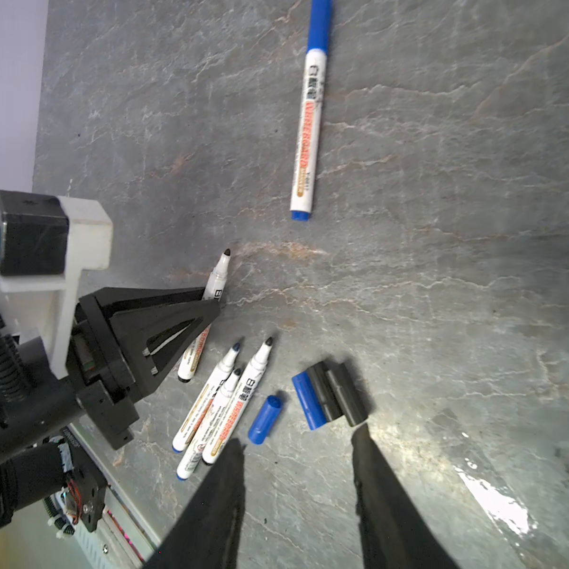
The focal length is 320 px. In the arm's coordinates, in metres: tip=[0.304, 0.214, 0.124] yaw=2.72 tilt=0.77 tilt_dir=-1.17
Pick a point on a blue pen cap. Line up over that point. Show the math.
Blue pen cap: at (314, 44)
Spot straight below the gripper: (405, 370)
Error right in the picture ≈ -0.054 m
Error up in the picture ≈ 0.194 m
Picture right, in the arm's axes = (cos(yaw), sin(yaw)) = (cos(2.72), sin(2.72)) = (-0.912, 0.409)
Picture up, in the arm's axes = (-sin(yaw), cos(yaw)) = (-0.409, -0.912)
Move = error right * picture right + error up * picture up = -0.054 * (-0.912, 0.409) + 0.194 * (-0.409, -0.912) = (-0.030, -0.199) m
Target = tip + move = (0.304, 0.214) + (-0.030, -0.199) = (0.274, 0.015) m
Distance to move = sqrt((-0.030)^2 + (-0.199)^2) = 0.201 m
Lined up before moving (within 0.02 m)? 0.201 >= 0.02, so no
